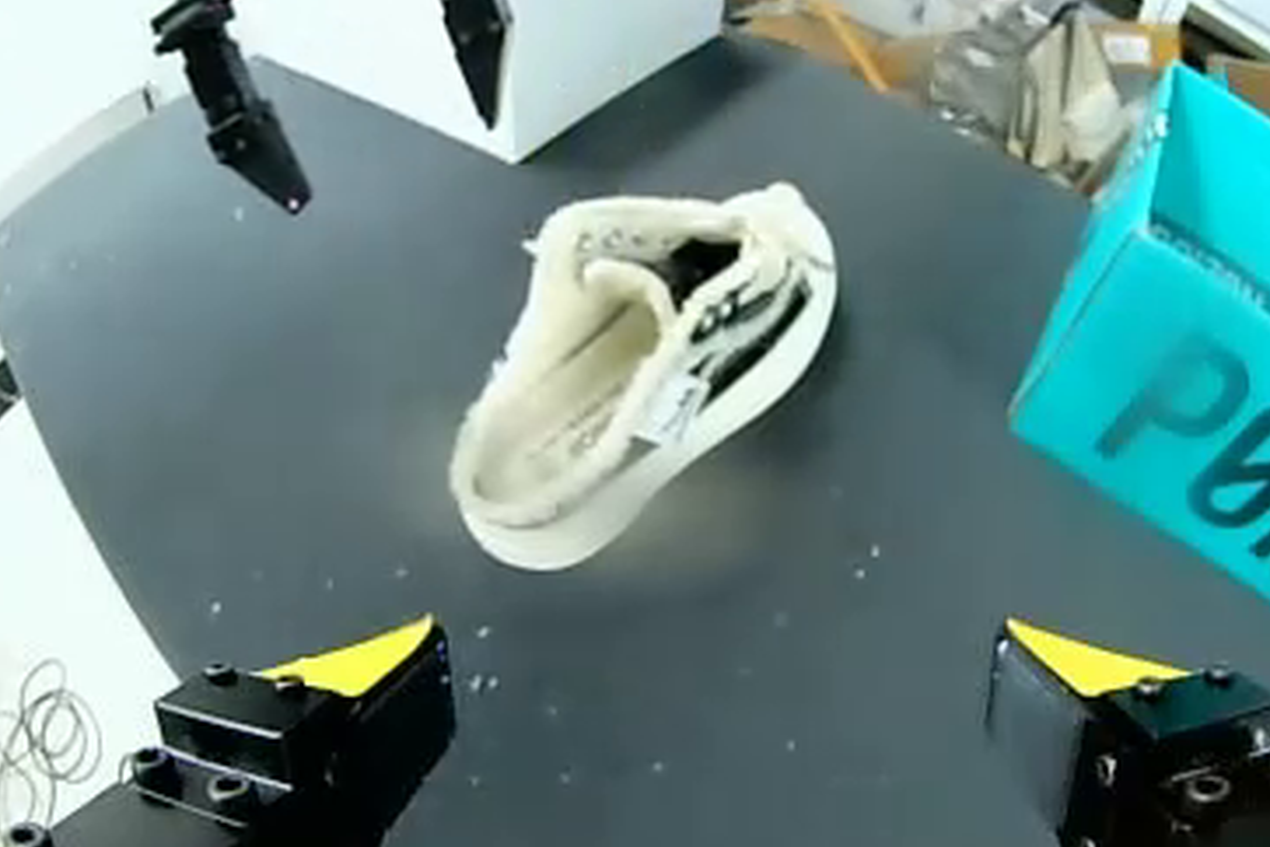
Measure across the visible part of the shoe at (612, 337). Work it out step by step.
True span ≈ 13.0 cm
Opposite edges: (532, 242), (708, 451)
Span in pixels = √((708 - 532)² + (451 - 242)²) = 273 px
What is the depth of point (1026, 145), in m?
1.673
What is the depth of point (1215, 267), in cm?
50.6
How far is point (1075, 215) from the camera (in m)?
0.559
